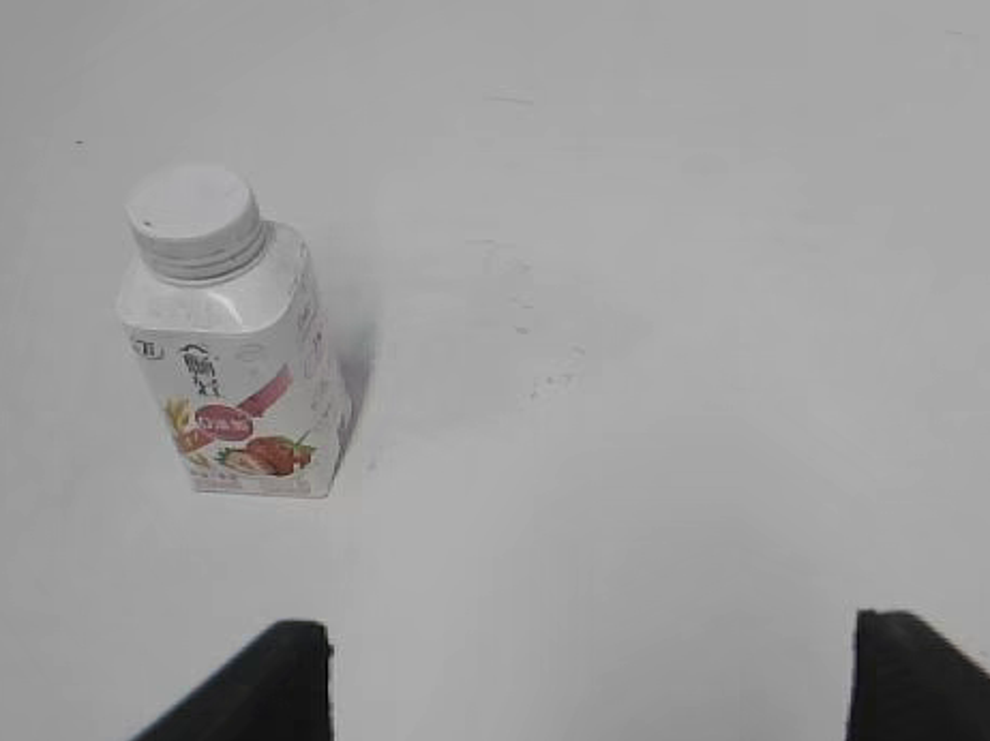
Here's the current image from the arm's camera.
**How much space is there between your fingertips and the bottle near (241, 375) in centimeters?**
It measures 27 centimetres.

